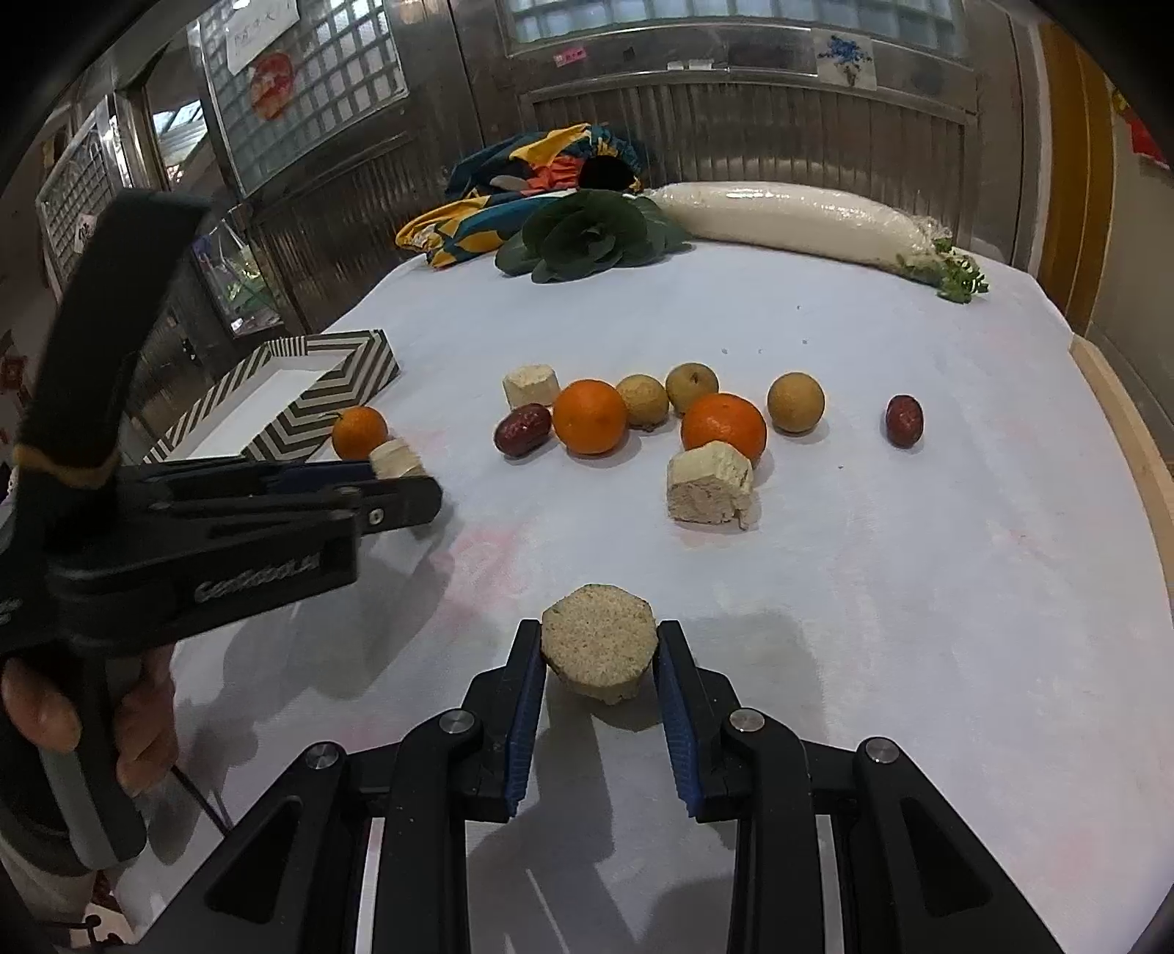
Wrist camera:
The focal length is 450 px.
If this photo were printed as a transparency, would the red date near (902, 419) appear on the left or right when viewed face-up?
Right.

If the red date and the orange near (588, 409) were packed into a tray keeping their left-to-right order from the photo, which end would the orange near (588, 409) go in, left or right?
Left.

Suppose the striped tray near (368, 365) gets bumped rightward in the photo. Does that move it toward the centre?
Yes.

